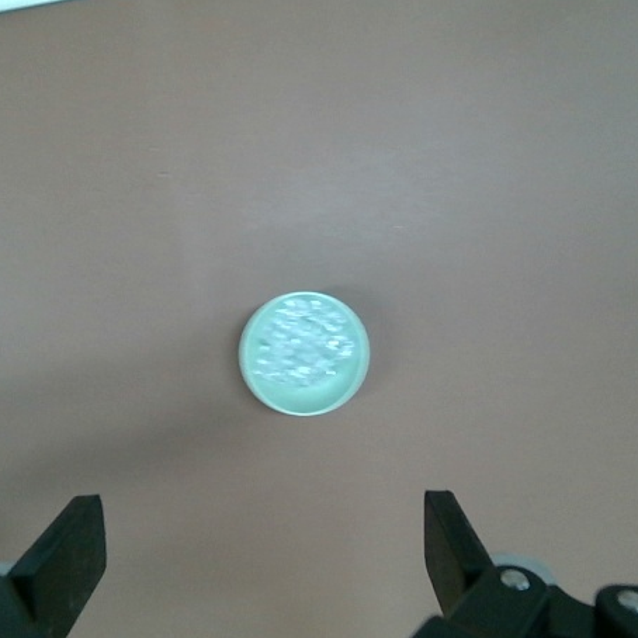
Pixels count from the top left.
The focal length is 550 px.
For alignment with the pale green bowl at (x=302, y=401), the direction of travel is right.
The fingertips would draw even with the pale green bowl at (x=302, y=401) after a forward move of 42.9 cm.
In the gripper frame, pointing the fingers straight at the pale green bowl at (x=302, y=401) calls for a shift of 1.7 cm right and 9.7 cm down.
